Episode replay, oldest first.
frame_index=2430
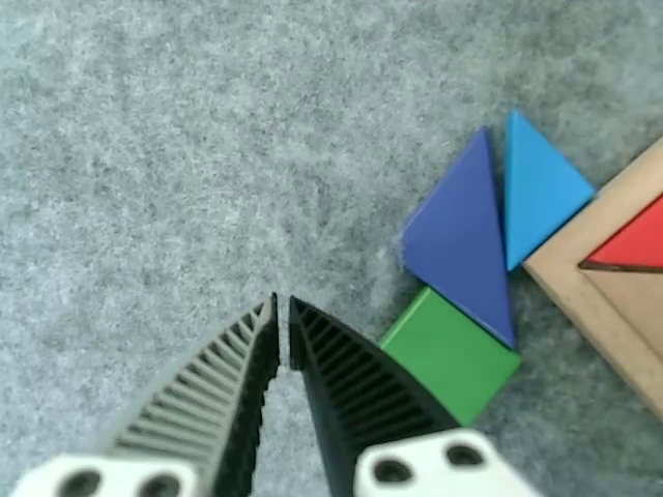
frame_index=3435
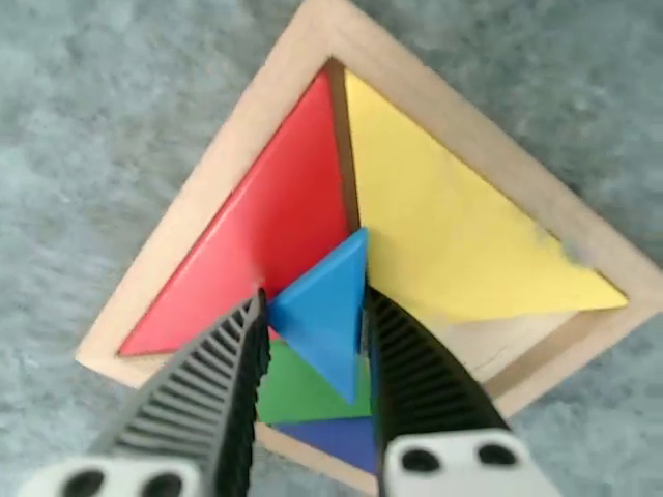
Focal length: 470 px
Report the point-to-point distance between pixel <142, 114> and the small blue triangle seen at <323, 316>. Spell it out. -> Seven centimetres.
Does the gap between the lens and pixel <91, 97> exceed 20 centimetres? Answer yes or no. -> No.
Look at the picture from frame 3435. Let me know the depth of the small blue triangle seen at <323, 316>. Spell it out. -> Twelve centimetres.
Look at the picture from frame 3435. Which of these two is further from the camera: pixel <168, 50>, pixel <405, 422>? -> Pixel <168, 50>.
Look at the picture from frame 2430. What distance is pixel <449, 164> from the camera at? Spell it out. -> Fifteen centimetres.
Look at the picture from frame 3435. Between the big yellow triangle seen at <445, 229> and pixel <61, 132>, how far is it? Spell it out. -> Ten centimetres.
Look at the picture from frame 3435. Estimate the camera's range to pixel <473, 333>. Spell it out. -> Fourteen centimetres.
